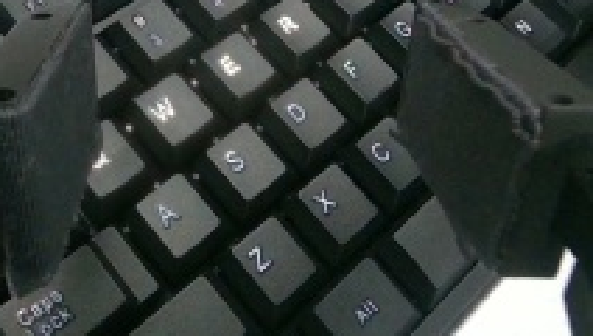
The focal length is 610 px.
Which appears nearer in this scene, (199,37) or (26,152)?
(26,152)

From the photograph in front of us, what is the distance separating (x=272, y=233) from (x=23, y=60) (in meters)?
0.065

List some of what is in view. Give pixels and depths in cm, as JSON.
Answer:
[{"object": "keyboard", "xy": [289, 88], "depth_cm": 14.5}]

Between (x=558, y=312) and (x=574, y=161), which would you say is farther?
(x=558, y=312)

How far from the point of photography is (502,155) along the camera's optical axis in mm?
85

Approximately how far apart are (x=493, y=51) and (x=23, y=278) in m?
0.074

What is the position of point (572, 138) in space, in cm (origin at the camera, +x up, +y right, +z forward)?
(0.4, 3.3, 8.0)

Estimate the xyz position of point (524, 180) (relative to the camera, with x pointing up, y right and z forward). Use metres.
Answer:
(-0.001, 0.028, 0.082)

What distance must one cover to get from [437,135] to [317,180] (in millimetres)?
39

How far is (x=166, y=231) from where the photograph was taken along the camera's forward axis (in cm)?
12.2

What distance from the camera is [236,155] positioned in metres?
0.131

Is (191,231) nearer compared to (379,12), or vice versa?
(191,231)

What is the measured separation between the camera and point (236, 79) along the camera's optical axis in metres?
0.137

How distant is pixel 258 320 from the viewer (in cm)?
12.4

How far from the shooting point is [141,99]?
130 mm

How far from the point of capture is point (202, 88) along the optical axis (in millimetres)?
138

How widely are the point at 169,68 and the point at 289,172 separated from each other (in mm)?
37

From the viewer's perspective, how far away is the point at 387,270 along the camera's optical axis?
13.6 centimetres
